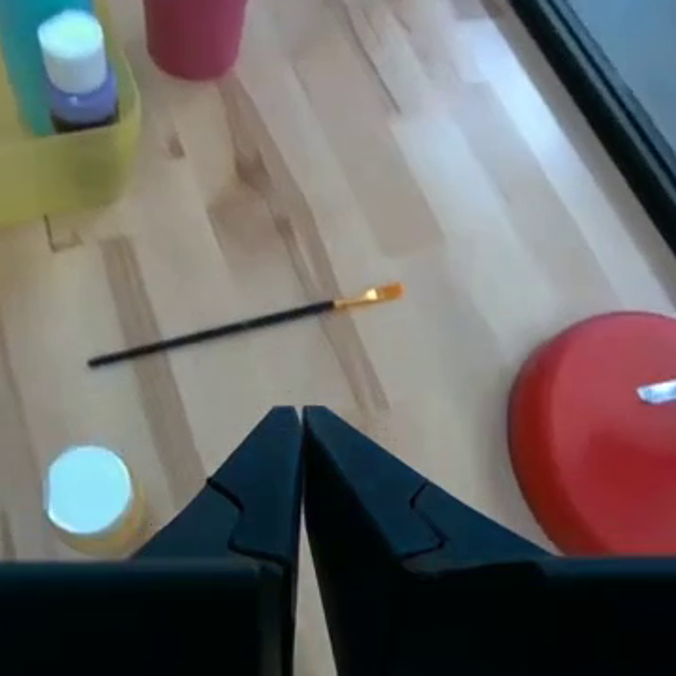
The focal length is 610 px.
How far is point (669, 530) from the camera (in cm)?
27.4
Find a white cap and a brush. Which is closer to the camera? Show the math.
White cap: pixel (72, 30), depth: about 25.3 cm
Brush: pixel (380, 293), depth: about 33.7 cm
Compare the depths: 25.3 < 33.7
Answer: white cap
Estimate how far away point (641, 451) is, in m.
0.289
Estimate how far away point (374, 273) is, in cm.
34.3
